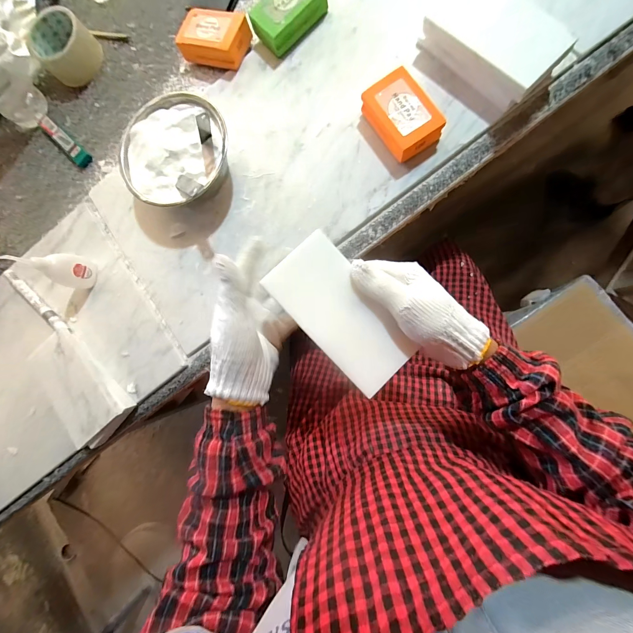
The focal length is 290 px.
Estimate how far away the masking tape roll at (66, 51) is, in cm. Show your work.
Endpoints: (37, 15), (94, 78)
Real size ≈ 13.5 cm
Apparent size = sqrt((94 - 37)^2 + (78 - 15)^2) = 85 px
Depth = focal length * real size / apparent size = 290 * 13.5 / 85 = 46.1 cm
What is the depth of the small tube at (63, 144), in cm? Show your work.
Endpoints: (40, 119), (89, 165)
Real size ≈ 10.7 cm
Apparent size = sqrt((89 - 40)^2 + (165 - 119)^2) = 67 px
Depth = focal length * real size / apparent size = 290 * 10.7 / 67 = 46.3 cm
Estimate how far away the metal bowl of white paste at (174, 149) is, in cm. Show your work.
Endpoints: (174, 92), (174, 206)
Real size ≈ 15.6 cm
Apparent size = 206 - 92 = 114 px
Depth = focal length * real size / apparent size = 290 * 15.6 / 114 = 39.7 cm
